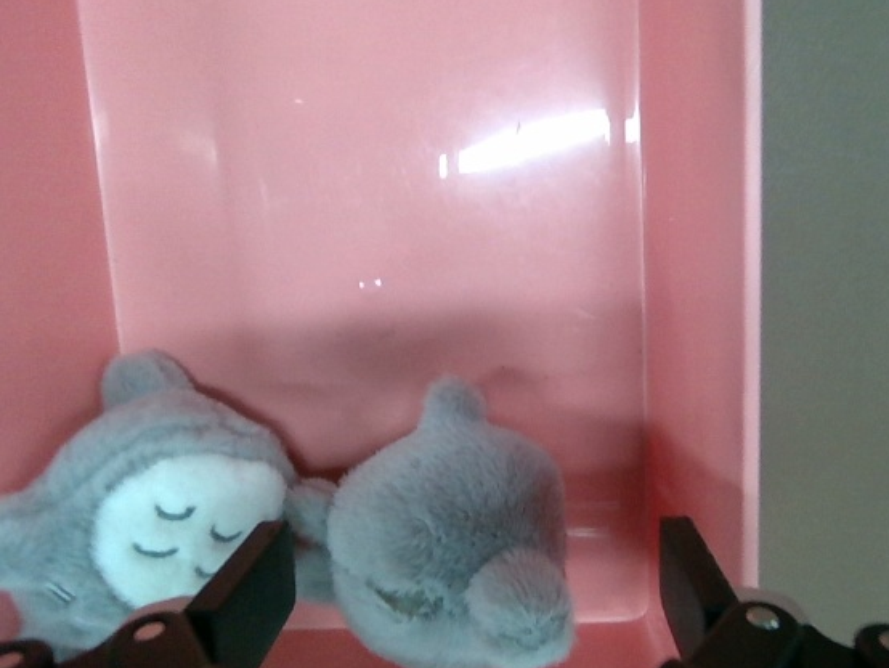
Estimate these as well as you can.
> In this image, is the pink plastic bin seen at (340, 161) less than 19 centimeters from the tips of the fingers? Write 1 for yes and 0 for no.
1
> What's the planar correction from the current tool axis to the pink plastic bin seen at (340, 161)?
57 millimeters to the left, then 106 millimeters up
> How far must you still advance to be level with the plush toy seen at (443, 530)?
roughly 26 millimeters
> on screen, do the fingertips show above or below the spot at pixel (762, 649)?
above
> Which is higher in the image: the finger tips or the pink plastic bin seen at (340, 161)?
the pink plastic bin seen at (340, 161)
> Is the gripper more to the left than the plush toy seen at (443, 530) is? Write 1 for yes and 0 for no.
0
